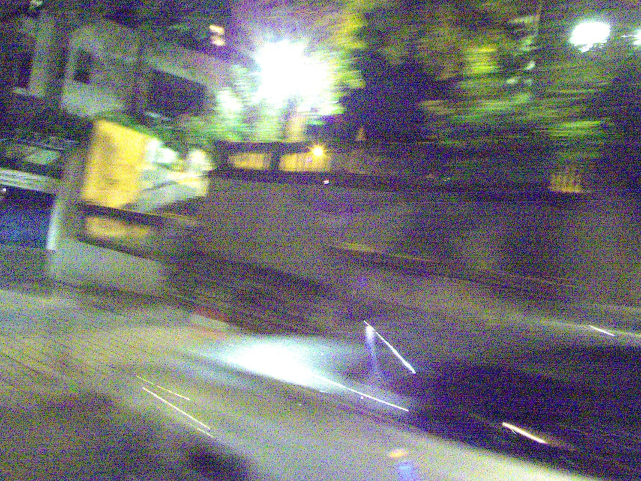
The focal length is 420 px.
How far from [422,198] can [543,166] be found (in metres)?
4.55

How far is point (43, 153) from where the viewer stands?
18.6 m

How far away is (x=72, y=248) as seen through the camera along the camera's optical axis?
10.7 m

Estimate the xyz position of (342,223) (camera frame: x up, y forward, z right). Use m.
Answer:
(0.41, 10.34, 0.54)

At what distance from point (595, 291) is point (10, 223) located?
834 inches

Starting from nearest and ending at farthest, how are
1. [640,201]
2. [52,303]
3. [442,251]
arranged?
[640,201]
[52,303]
[442,251]

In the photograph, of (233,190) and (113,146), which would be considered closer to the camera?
(113,146)

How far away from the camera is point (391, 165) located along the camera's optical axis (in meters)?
9.84

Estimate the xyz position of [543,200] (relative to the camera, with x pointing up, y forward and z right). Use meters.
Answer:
(0.72, 7.90, 4.24)

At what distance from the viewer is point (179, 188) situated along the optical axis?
622 inches

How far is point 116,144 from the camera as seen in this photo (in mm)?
11383

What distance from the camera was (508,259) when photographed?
8.20 metres

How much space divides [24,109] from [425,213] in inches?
942

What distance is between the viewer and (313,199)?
1066cm

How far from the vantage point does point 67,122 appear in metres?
19.2

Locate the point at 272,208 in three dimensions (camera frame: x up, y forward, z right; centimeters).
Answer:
(82, 1161, -129)

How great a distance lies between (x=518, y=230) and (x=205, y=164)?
12.2 metres

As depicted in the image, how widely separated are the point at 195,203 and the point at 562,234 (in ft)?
38.9

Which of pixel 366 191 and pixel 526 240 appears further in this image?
pixel 366 191

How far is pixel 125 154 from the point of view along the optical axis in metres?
11.6

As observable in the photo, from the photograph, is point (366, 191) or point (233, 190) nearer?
point (366, 191)

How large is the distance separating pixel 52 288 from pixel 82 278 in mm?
957

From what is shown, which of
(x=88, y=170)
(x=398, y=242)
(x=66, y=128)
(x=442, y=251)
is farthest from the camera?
(x=66, y=128)
